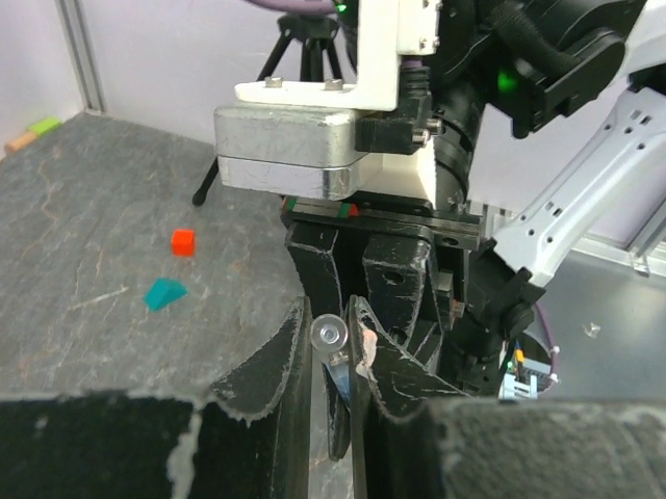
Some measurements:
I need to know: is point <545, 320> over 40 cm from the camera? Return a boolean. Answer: True
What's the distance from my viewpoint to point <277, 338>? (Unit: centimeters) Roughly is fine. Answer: 11
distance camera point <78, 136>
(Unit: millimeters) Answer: 779
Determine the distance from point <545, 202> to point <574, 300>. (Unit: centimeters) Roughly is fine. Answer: 26
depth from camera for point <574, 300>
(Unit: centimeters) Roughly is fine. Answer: 63
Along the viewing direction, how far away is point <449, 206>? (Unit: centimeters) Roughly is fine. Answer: 20
